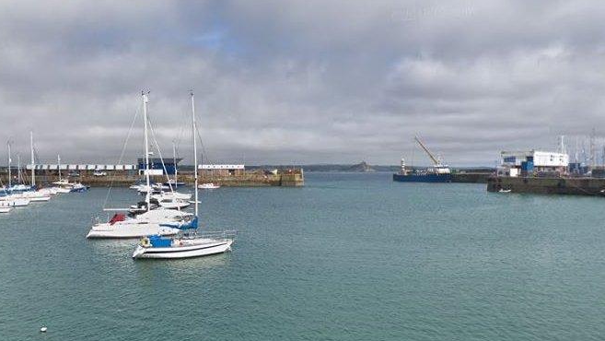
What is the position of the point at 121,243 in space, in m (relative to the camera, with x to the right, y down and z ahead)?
(-18.43, 7.48, 49.07)

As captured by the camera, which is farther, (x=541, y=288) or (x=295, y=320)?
(x=541, y=288)

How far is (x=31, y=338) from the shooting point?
74.6 feet

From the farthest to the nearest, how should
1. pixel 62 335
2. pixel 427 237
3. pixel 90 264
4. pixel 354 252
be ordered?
pixel 427 237
pixel 354 252
pixel 90 264
pixel 62 335

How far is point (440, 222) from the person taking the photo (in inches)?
2817

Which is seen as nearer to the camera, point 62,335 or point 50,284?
point 62,335

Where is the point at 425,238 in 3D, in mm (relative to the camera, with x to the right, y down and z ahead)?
(13053, 7280, 56004)

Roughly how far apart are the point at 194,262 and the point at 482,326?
22712mm

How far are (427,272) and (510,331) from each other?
1261cm

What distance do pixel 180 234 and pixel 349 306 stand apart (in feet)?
77.1

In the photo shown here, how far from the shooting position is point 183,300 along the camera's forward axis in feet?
98.7

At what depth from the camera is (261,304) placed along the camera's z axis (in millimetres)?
29681

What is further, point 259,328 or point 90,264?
point 90,264

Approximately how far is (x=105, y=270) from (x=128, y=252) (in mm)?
7533

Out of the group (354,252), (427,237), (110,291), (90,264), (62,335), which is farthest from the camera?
(427,237)

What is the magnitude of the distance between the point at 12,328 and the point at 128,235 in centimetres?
2828

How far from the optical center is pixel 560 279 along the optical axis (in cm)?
3741

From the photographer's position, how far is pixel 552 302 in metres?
31.6

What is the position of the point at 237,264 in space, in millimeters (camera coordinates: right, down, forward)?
(-5393, 7590, 40356)

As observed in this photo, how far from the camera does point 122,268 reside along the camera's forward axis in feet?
125

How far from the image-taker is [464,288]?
34391mm

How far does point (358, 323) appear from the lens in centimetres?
2663

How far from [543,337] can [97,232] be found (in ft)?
138
